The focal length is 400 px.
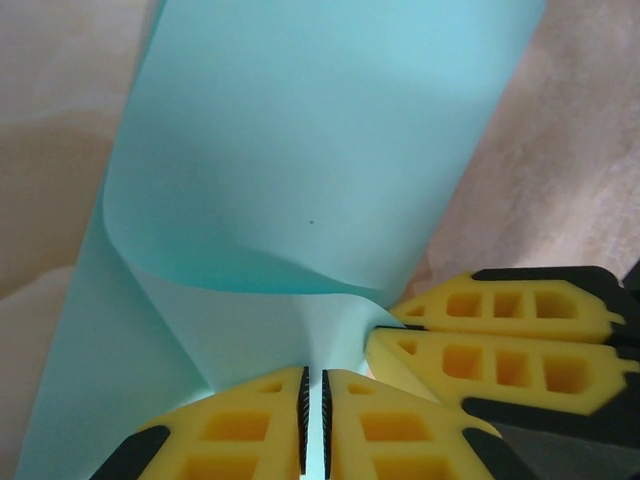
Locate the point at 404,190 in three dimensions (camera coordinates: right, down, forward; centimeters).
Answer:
(2.7, -1.6, 11.7)

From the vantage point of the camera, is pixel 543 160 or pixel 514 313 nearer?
pixel 514 313

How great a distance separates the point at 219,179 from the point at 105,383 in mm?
47

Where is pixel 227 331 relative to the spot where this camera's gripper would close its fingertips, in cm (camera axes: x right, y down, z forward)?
(-2.1, -1.3, -0.1)

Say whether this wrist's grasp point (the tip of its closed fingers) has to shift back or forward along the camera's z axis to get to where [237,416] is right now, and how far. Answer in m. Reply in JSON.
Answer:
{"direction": "back", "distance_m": 0.023}

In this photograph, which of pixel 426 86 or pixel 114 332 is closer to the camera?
pixel 114 332

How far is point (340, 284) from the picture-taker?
0.11 meters

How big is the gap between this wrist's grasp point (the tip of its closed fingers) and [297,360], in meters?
0.01

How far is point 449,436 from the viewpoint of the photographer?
0.06 m

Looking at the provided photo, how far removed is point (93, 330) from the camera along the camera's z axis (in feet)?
0.24

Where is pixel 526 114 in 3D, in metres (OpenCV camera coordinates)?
(0.081, -0.049, 0.147)

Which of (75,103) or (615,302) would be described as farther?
(615,302)

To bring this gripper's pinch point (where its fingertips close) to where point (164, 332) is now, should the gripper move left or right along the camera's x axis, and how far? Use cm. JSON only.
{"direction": "left", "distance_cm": 3.2}

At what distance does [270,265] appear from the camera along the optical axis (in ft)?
0.31

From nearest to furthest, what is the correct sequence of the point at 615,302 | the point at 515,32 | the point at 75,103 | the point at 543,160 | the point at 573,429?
1. the point at 75,103
2. the point at 573,429
3. the point at 615,302
4. the point at 515,32
5. the point at 543,160

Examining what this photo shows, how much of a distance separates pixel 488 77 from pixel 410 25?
0.137 feet

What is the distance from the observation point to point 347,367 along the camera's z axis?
0.12 meters

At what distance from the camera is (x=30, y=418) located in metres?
0.07

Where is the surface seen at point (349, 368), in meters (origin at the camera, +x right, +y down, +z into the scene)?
(0.011, 0.039, 0.122)

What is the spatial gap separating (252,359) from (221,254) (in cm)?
3.0

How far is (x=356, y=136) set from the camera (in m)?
0.10

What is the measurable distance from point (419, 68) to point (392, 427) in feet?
0.29

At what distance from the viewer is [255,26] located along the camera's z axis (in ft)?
0.24

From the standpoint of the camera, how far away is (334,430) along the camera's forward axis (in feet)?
0.21

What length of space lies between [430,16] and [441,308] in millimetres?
81

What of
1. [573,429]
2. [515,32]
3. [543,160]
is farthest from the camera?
[543,160]
